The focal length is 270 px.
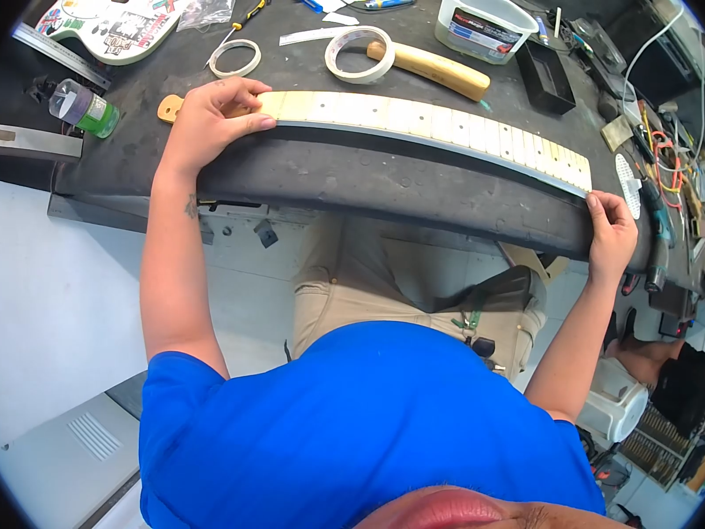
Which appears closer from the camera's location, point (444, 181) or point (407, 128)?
point (407, 128)

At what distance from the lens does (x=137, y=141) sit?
312 millimetres

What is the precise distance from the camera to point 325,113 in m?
0.276

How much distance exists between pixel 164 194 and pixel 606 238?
0.554 m

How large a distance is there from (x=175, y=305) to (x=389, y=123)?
0.320 m

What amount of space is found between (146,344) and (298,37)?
0.492 metres

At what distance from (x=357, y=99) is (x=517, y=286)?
0.515 meters

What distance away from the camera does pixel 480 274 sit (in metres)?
1.034

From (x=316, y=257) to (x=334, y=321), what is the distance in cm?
12.6

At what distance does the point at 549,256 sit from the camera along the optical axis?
0.836 m

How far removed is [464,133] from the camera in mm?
270

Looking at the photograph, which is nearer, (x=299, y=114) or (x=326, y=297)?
(x=299, y=114)

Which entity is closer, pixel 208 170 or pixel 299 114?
pixel 299 114

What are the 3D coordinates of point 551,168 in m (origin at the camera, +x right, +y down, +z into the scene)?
(0.259, -0.126, 0.267)

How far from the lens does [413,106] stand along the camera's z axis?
274mm

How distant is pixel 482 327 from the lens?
0.498 meters

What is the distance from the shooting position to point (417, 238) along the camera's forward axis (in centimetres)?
97.9

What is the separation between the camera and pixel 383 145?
0.994 feet

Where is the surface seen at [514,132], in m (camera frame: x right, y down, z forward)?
(0.206, -0.168, 0.270)

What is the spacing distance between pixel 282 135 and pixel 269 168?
0.158 feet

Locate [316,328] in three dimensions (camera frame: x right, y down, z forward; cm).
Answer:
(-6.9, 12.2, 50.2)
